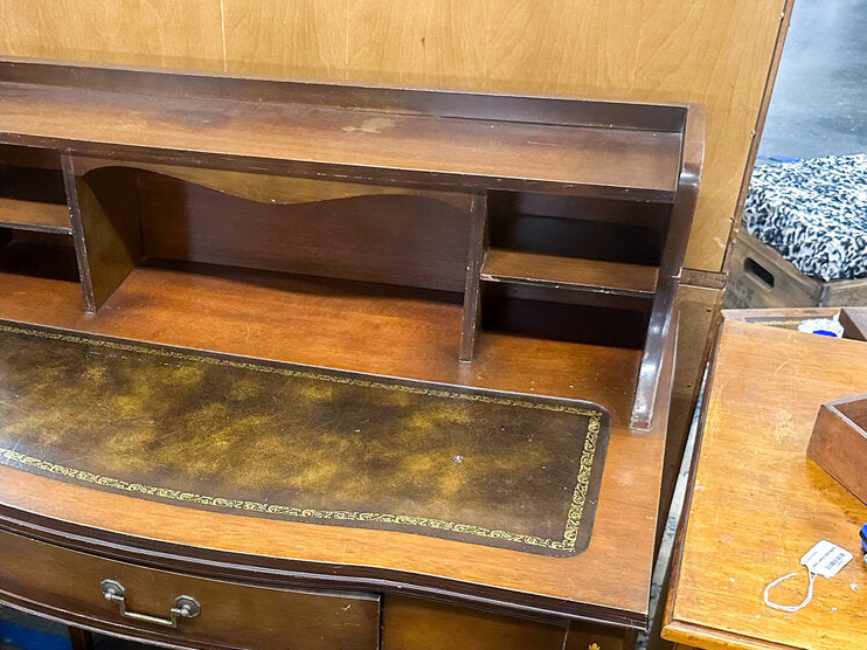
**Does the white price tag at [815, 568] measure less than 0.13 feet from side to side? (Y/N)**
Y

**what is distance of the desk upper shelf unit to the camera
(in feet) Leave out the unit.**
5.6

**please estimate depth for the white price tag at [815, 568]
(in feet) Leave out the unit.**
4.9

